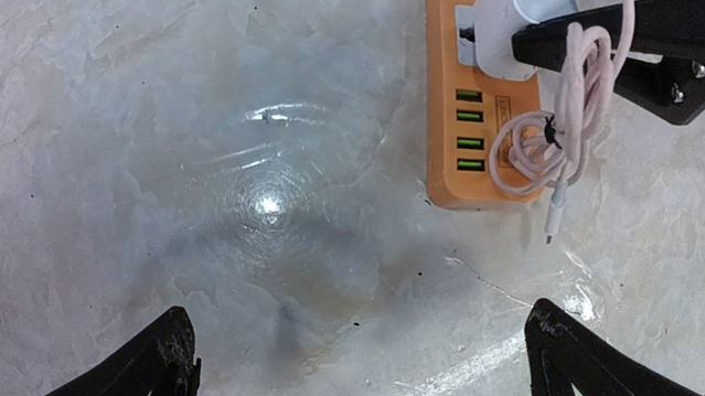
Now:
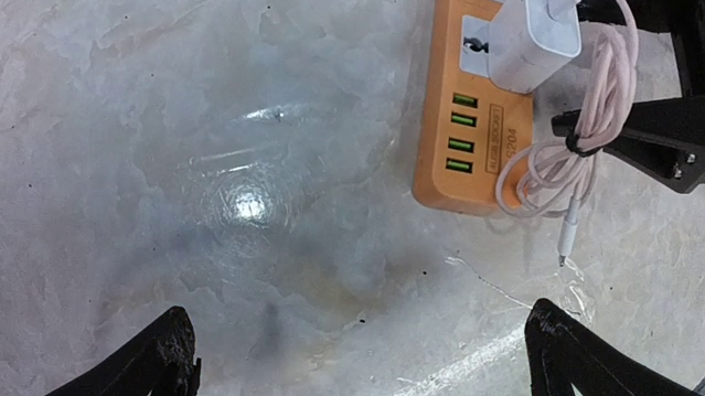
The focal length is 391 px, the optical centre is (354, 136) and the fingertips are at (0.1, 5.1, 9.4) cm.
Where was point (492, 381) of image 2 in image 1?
[494, 384]
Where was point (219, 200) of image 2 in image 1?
[210, 204]
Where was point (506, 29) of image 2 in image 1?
[490, 7]
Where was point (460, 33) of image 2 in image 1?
[455, 25]
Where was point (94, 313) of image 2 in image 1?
[95, 319]
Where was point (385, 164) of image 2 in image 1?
[377, 162]
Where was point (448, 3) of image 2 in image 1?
out of view
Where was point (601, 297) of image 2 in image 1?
[611, 294]
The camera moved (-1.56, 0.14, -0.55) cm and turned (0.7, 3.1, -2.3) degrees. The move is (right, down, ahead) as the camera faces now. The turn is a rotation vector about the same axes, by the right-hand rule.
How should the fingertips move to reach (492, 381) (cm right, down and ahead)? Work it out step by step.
In image 1: (494, 384)
Lens distortion: too large to triangulate
Depth by eye: about 16.7 cm
Right of the camera: about 7.2 cm
Down from the camera: about 12.8 cm
Offset = (right, down, depth) - fingertips = (7.2, 12.8, 16.7) - (0.1, 5.1, 9.4) = (7.1, 7.7, 7.3) cm
Is that point where the fingertips would close? no
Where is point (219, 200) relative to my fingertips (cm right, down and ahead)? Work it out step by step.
In image 1: (210, 204)
Lens distortion: small
Without the rotation = (210, 204) rotated by (-0.7, -3.1, 2.3) degrees = (182, 204)
Parallax in x = 182 - 219 = -37 px
Pixels from centre = 182 - 354 = -172 px
Depth = (focal length * move right - pixels from centre * move ahead) / parallax = (391 * (-1.56) - (-172) * (-0.55)) / (-37) = (-609.96 - 94.6) / (-37) = -704.56 / (-37) = 19.0 cm
Right of the camera: about -6.9 cm
Down from the camera: about 3.3 cm
Offset = (right, down, depth) - fingertips = (-6.9, 3.3, 19.0) - (0.1, 5.1, 9.4) = (-7.0, -1.8, 9.6) cm
Is that point where the fingertips would close? no
